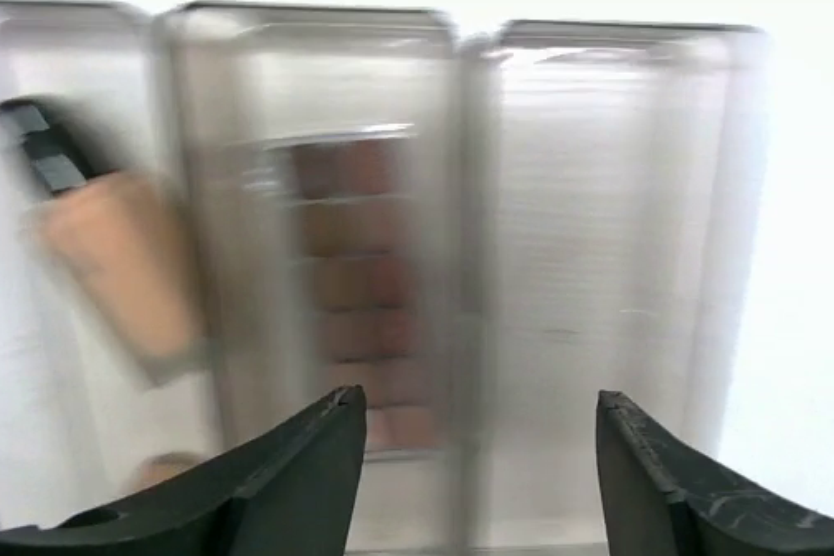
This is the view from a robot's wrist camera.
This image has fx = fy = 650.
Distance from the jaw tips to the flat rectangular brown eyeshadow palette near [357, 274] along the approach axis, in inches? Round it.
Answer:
4 in
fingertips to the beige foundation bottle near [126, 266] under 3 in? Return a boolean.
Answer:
false
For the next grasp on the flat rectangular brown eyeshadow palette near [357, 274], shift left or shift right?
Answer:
left
